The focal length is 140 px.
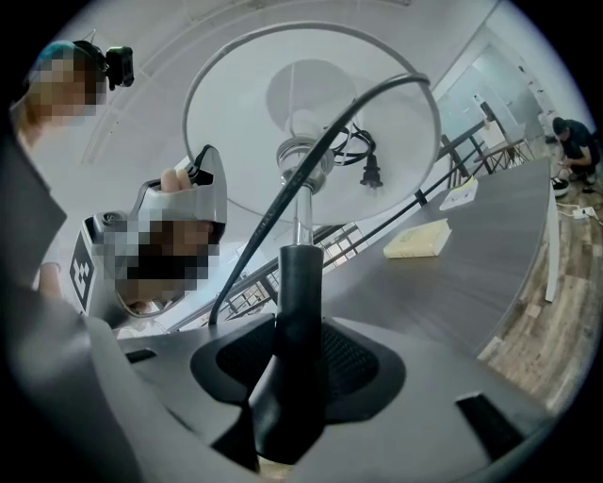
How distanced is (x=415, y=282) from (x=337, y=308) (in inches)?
10.48

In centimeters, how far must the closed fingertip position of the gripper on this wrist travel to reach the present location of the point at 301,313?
1.9

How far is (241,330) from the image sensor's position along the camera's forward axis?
0.221 ft

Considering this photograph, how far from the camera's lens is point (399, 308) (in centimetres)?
28.4

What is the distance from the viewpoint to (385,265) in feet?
1.697

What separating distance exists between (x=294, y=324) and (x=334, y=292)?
561 millimetres

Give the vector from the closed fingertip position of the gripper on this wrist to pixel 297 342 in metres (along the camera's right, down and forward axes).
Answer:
(0.004, 0.017, -0.021)

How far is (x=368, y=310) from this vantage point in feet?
1.157

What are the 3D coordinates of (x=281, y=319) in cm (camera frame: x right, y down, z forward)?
(-1.4, 5.4, 9.1)

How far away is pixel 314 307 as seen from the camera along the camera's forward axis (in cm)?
9.3

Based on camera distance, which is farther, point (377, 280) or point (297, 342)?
point (377, 280)

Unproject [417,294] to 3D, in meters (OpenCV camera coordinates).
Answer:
(0.281, 0.131, 0.277)

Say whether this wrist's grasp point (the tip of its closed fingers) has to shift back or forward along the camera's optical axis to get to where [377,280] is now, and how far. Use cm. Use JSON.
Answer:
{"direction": "forward", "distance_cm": 35.7}

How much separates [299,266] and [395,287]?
0.406m

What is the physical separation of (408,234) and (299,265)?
0.612 meters

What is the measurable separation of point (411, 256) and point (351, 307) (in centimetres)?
27.9

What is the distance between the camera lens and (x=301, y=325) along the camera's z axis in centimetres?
8.7

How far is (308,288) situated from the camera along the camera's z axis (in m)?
0.093

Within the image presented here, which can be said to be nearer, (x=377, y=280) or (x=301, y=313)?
(x=301, y=313)

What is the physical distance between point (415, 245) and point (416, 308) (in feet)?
0.817

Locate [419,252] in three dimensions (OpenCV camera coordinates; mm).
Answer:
(391, 39, 393)

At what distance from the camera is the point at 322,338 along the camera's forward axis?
0.090 meters

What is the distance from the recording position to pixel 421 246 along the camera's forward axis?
38.3cm
